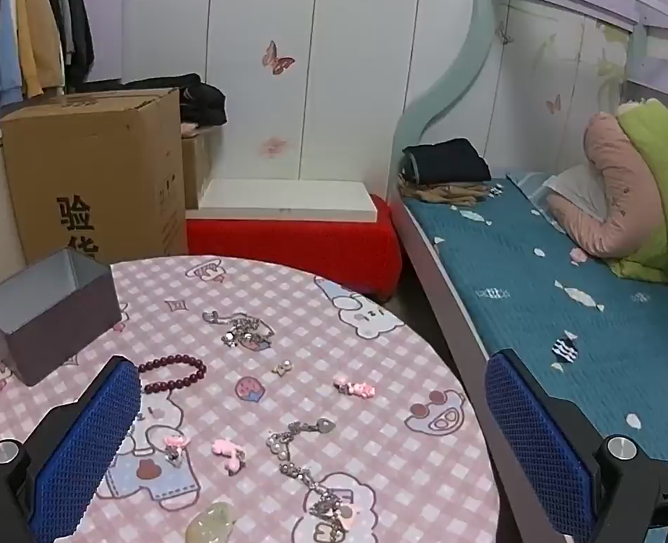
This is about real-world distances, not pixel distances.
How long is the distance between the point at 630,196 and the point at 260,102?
4.510ft

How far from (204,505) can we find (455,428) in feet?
0.722

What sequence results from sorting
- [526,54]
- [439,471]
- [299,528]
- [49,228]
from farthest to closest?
[526,54] → [49,228] → [439,471] → [299,528]

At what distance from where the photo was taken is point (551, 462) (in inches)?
2.98

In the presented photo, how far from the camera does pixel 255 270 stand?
0.551 m

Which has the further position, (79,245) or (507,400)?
(79,245)

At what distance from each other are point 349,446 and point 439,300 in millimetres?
918

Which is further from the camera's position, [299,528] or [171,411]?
[171,411]

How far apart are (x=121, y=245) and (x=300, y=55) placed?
3.189 feet

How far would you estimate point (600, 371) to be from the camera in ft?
2.674

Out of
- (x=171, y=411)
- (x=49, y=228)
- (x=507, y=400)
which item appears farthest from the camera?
(x=49, y=228)

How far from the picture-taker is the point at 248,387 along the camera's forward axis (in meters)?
0.381

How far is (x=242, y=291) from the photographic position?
50.8 centimetres

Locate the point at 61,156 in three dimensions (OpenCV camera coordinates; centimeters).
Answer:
(-66.8, -27.5, 87.9)

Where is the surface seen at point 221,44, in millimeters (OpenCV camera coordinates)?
(-416, -847, 1413)

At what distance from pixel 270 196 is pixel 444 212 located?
0.632 m

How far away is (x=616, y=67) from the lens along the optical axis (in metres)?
1.546

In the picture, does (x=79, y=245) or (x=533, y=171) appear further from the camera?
(x=533, y=171)

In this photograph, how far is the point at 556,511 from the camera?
0.230ft

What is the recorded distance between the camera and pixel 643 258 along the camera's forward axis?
114.9 centimetres

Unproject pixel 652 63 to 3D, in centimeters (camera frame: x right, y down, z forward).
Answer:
(150.0, -91.6, 141.0)

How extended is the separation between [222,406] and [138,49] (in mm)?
1536

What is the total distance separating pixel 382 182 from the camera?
1.788 meters
